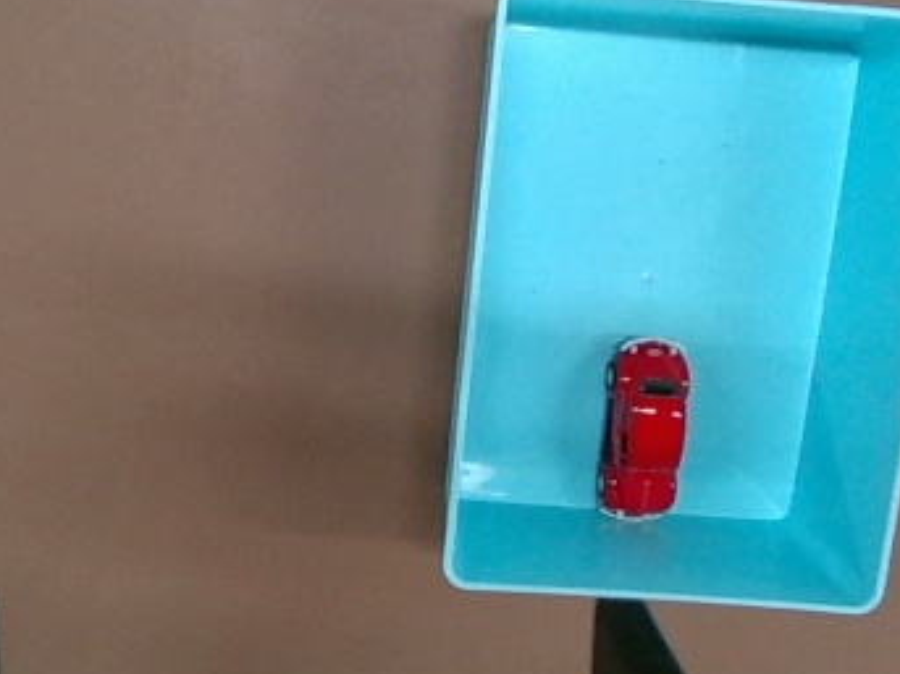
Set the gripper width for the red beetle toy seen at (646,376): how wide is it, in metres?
0.045

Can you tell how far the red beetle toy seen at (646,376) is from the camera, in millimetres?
594

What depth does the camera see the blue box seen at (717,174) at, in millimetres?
608

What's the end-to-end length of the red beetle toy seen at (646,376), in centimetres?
10.9

